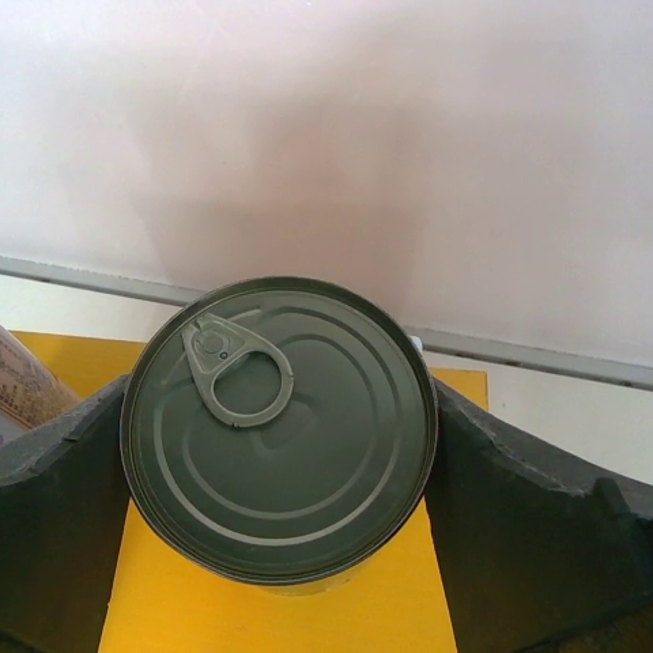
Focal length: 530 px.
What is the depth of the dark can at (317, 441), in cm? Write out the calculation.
True size ~ 7.2 cm
Endpoints: (127, 387), (427, 473)
Size in the image = sqrt((427 - 127)**2 + (473 - 387)**2) = 312 px
Depth = focal length * true size / size in the image = 530 * 7.2 / 312 = 12.2 cm
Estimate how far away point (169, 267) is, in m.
0.68
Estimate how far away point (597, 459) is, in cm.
56.1
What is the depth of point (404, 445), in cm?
11.9
